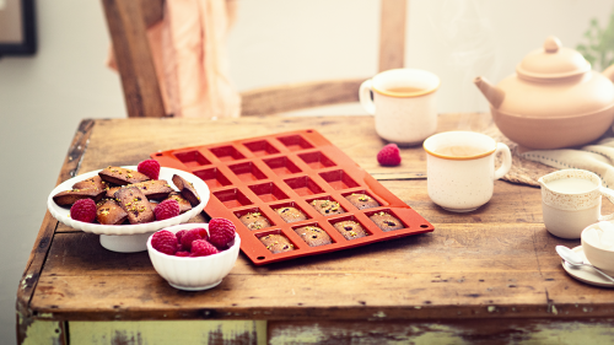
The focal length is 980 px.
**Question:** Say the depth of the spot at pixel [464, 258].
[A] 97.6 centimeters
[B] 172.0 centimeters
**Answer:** A

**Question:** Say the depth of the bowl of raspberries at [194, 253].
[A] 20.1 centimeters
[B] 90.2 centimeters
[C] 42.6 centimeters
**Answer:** B

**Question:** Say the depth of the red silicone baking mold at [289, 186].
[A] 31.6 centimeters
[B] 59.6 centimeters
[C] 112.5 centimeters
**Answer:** C

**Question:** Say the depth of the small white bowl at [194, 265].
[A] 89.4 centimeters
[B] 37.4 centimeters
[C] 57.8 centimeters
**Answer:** A

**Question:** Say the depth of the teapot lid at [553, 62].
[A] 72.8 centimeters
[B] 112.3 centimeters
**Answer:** B

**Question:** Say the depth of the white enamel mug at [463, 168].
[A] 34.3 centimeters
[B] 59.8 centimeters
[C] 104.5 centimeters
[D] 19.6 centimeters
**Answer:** C

